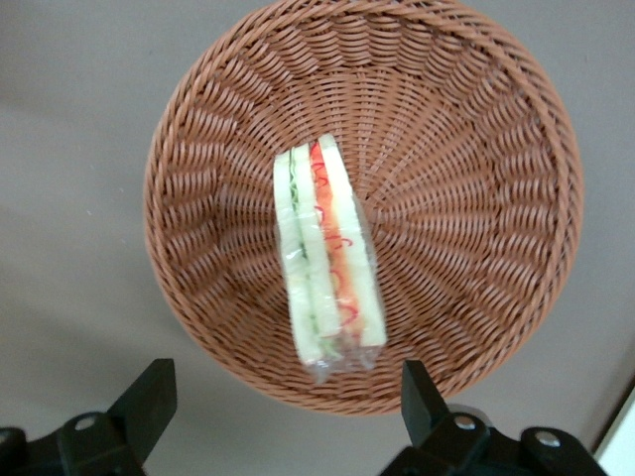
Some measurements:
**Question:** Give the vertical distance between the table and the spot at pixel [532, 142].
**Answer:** It's 46 mm up.

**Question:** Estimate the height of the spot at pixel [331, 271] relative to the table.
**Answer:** It's 103 mm up.

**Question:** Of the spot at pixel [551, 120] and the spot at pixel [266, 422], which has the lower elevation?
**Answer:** The spot at pixel [266, 422] is lower.

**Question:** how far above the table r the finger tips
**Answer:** The drop is 163 mm.

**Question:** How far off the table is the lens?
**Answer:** The camera is at 309 mm.

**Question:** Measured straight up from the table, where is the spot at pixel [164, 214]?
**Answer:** It's 50 mm up.

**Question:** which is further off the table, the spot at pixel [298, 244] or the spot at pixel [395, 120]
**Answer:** It's the spot at pixel [298, 244].

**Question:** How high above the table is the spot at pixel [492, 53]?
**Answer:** It's 58 mm up.

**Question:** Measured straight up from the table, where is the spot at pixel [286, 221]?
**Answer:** Its height is 72 mm.

